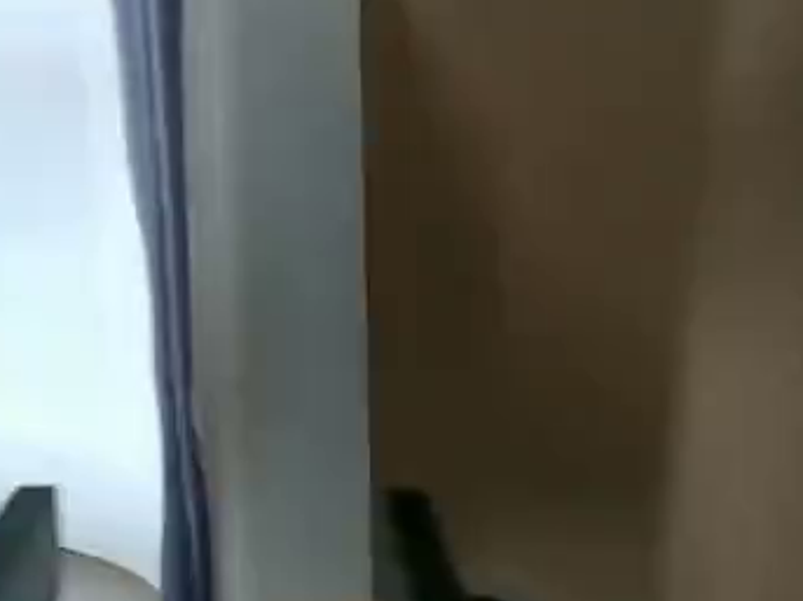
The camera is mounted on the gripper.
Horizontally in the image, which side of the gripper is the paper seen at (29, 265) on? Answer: Left
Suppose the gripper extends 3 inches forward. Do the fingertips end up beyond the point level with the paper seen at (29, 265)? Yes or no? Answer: No
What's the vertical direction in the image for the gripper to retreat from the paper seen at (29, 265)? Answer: Down
